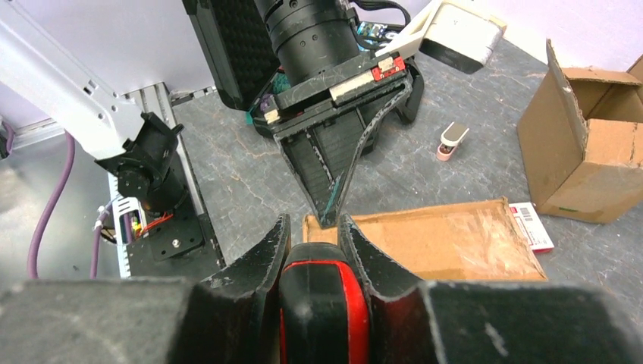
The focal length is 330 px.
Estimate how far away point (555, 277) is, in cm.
40.6
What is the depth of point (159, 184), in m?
0.419
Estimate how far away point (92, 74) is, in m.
0.342
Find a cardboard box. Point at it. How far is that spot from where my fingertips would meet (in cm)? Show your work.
Where the fingertips would meet: pixel (316, 220), depth ≈ 15.0 cm
Cardboard box: pixel (579, 130), depth ≈ 35.0 cm
Ahead = object depth - fingertip depth = 35.0 - 15.0 = 20.0 cm
Right of the fingertips ≈ 28.1 cm
Down from the fingertips ≈ -7.3 cm
Distance = √(ahead² + right² + down²) = √(20.0² + 28.1² + (-7.3)²) = 35.3 cm
